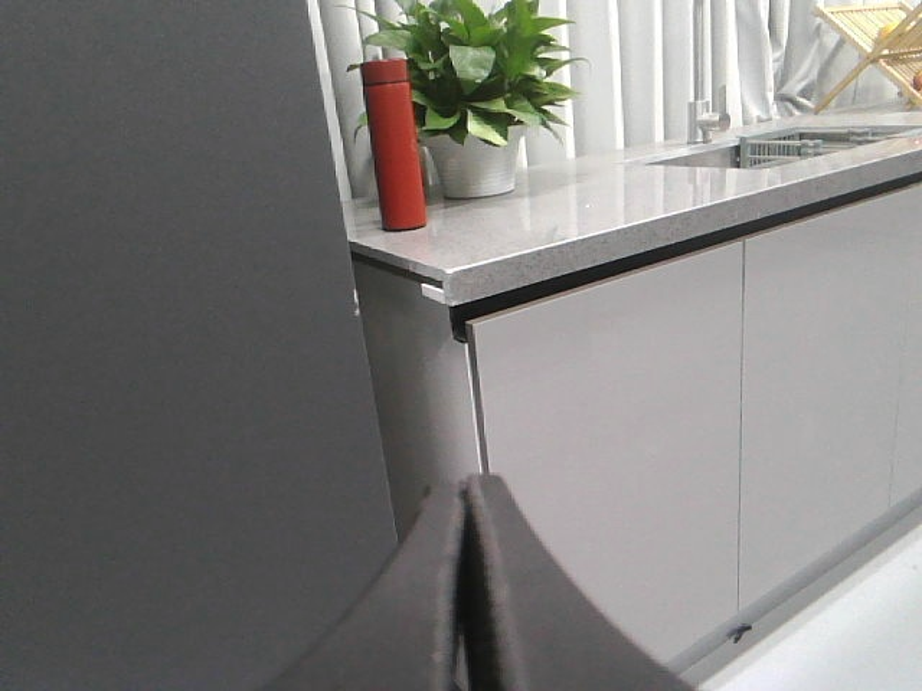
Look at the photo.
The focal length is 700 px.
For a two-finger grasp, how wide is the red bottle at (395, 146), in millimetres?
63 millimetres.
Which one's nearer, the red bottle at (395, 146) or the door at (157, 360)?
The door.
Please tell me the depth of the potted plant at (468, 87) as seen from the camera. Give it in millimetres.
1093 millimetres.
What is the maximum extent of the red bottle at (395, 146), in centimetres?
23.2 centimetres.
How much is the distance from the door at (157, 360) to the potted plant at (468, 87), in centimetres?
70.9 centimetres.
